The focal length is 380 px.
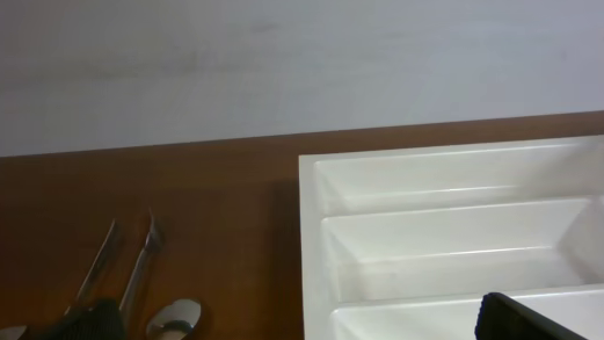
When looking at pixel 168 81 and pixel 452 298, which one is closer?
pixel 452 298

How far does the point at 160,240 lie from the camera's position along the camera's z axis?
1.321ft

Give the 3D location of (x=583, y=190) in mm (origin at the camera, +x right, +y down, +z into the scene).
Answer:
(325, 24, 428)

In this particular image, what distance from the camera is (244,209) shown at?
1.458 ft

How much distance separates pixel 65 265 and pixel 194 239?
130 mm

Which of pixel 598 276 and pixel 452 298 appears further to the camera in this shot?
pixel 598 276

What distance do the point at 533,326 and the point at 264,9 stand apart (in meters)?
0.556

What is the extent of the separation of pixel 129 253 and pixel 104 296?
58 mm

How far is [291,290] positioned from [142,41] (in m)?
0.446

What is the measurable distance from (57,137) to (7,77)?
11.0 centimetres

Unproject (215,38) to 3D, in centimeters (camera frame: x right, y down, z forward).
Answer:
(-13.0, -19.5, 56.8)

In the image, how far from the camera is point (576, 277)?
12.32 inches

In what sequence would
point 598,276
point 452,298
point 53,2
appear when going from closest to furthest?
1. point 452,298
2. point 598,276
3. point 53,2

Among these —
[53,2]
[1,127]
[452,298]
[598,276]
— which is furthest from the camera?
[1,127]

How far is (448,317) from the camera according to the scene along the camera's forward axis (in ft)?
0.796

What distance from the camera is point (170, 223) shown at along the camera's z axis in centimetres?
43.1

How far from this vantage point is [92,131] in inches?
24.53

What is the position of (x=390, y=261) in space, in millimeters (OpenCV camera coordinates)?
(82, 85, 348)

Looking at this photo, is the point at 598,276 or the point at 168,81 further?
the point at 168,81

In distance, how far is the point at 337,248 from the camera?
13.58 inches

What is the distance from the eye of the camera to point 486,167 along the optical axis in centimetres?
43.6

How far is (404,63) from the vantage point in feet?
1.932
